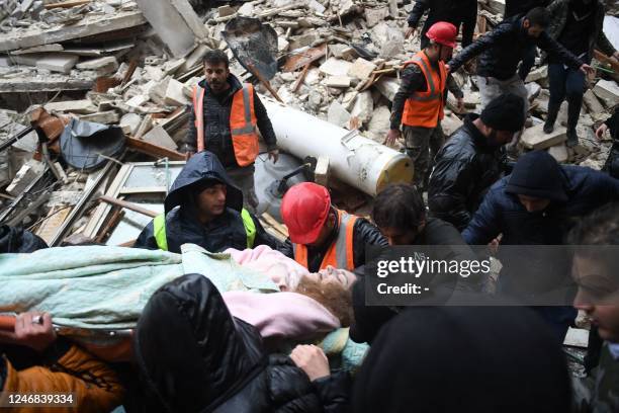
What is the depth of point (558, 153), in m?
5.906
